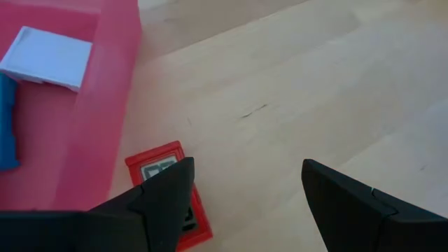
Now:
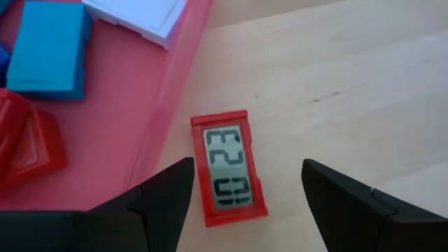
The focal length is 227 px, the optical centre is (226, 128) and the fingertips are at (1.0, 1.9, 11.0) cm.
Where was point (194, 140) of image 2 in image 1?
[132, 179]
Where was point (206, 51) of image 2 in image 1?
[138, 88]
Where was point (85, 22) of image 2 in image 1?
[6, 88]
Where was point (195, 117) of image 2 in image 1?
[129, 158]
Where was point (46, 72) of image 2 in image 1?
out of view
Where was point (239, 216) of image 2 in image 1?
[185, 244]
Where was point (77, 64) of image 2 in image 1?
[1, 130]
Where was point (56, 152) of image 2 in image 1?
out of view
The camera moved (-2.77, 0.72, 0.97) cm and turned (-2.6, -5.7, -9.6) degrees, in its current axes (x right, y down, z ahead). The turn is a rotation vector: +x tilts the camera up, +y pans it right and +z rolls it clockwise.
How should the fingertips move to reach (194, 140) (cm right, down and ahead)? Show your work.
Match in image 1: (132, 179)
Lens distortion: small
Without the rotation = (132, 179) rotated by (2.6, 5.7, 9.6) degrees = (152, 153)
Parallax in x = 152 - 194 = -42 px
Pixels from centre = 152 - 226 = -74 px
Depth = (focal length * move right - pixels from centre * move ahead) / parallax = (227 * (-2.77) - (-74) * 0.97) / (-42) = (-628.79 - (-71.78)) / (-42) = -557.01 / (-42) = 13.3 cm
Right of the camera = (x - centre x) * depth / focal length = (194 - 226) * 13.3 / 227 = -1.9 cm
Down from the camera = (y - centre y) * depth / focal length = (140 - 128) * 13.3 / 227 = 0.7 cm
Offset = (right, down, depth) - fingertips = (-1.9, 0.7, 13.3) - (1.0, 1.9, 11.0) = (-2.9, -1.2, 2.3) cm
Between the fingers? no
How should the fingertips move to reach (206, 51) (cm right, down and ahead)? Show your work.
Match in image 1: (138, 88)
Lens distortion: small
Without the rotation = (138, 88) rotated by (2.6, 5.7, 9.6) degrees = (171, 67)
Parallax in x = 171 - 206 = -35 px
Pixels from centre = 171 - 226 = -55 px
Depth = (focal length * move right - pixels from centre * move ahead) / parallax = (227 * (-2.77) - (-55) * 0.97) / (-35) = (-628.79 - (-53.35)) / (-35) = -575.44 / (-35) = 16.4 cm
Right of the camera = (x - centre x) * depth / focal length = (206 - 226) * 16.4 / 227 = -1.4 cm
Down from the camera = (y - centre y) * depth / focal length = (51 - 128) * 16.4 / 227 = -5.6 cm
Offset = (right, down, depth) - fingertips = (-1.4, -5.6, 16.4) - (1.0, 1.9, 11.0) = (-2.4, -7.5, 5.4) cm
Between the fingers? no
